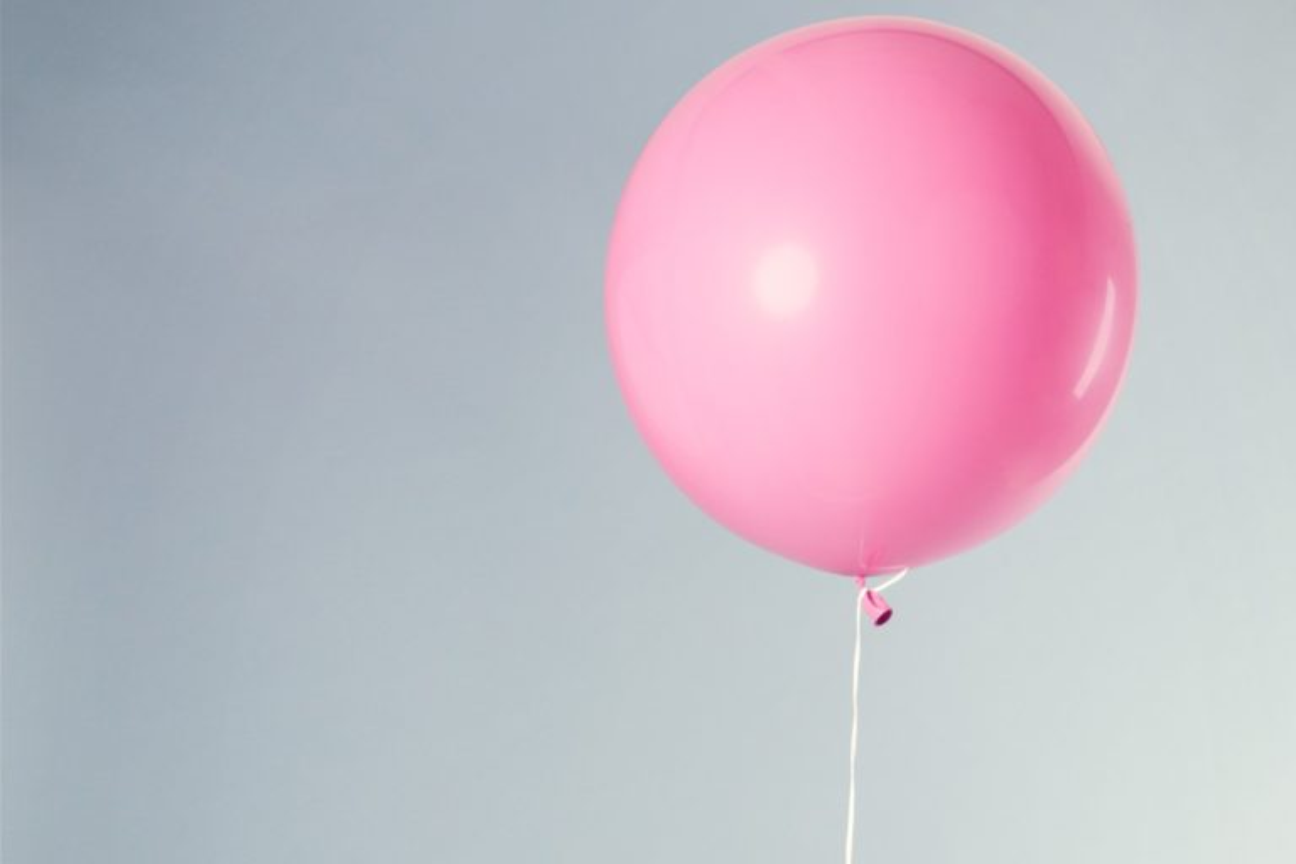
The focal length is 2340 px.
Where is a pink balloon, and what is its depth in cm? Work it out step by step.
Pixel: (871, 292)
Edge pixels: (815, 566), (927, 24)
Size in pixels = sqrt((927 - 815)^2 + (566 - 24)^2) = 553 px
Actual size: about 29.0 cm
Distance = focal length * actual size / size in pixels = 2340 * 29.0 / 553 = 122.7 cm
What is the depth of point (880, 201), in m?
1.205
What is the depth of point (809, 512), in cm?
126.9
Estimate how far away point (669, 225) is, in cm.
124.9
